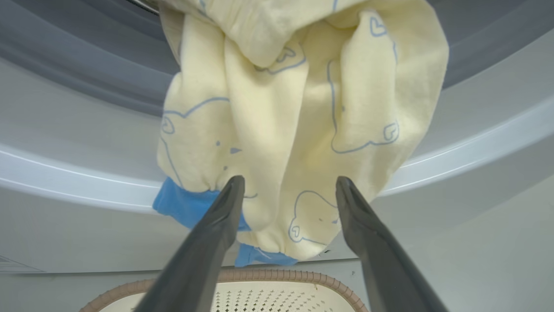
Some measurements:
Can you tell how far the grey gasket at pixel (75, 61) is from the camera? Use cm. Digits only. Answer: 9.8
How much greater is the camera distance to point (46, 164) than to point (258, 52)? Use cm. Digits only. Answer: 2.8
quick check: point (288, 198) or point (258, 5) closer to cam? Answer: point (258, 5)
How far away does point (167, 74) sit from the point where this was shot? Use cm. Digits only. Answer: 12.1
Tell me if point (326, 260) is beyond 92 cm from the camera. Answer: nope
